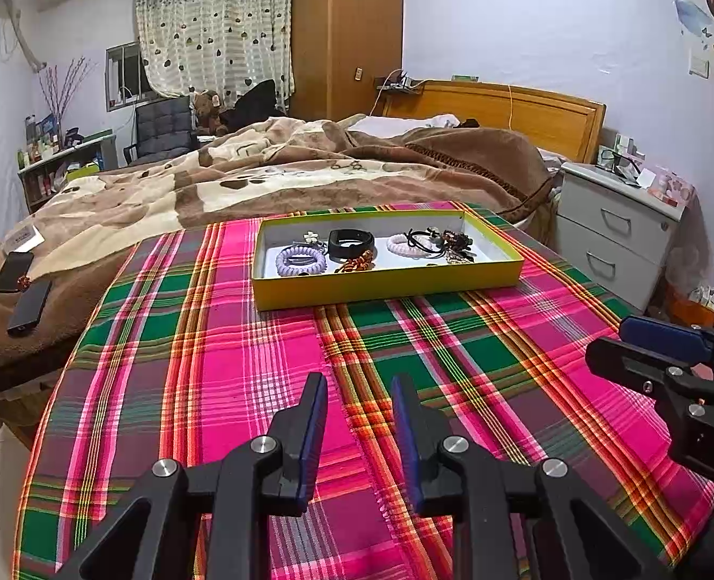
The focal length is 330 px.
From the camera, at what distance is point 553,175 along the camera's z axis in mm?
882

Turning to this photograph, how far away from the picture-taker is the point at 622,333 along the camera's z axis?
0.463ft

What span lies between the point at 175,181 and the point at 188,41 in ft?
6.437

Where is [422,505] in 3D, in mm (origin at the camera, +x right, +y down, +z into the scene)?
(15, 51, 64)

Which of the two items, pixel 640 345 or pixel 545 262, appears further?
pixel 545 262

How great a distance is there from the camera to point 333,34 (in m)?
1.615

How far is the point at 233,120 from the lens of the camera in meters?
2.064

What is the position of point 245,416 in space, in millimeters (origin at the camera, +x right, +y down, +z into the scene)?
(-73, 83, 197)

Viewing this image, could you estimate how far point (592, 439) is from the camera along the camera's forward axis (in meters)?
0.170

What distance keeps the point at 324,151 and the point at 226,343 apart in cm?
107.5

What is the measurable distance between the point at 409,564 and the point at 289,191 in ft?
2.554

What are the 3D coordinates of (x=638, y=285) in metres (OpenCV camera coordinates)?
(0.798, -0.018, 0.683)

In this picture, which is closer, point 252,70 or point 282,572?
point 282,572

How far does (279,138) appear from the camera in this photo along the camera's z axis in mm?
1310

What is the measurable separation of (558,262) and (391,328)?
28.4 centimetres

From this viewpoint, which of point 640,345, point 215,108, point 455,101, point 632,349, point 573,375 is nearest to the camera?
point 632,349

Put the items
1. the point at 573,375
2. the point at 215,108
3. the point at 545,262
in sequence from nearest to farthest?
the point at 573,375, the point at 545,262, the point at 215,108

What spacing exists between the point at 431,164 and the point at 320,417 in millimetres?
1099

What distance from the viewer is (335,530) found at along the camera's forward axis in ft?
0.446

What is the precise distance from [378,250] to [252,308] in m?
0.172

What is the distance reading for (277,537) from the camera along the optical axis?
130 millimetres

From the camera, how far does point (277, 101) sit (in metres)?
2.335

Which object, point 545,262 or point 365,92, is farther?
point 365,92
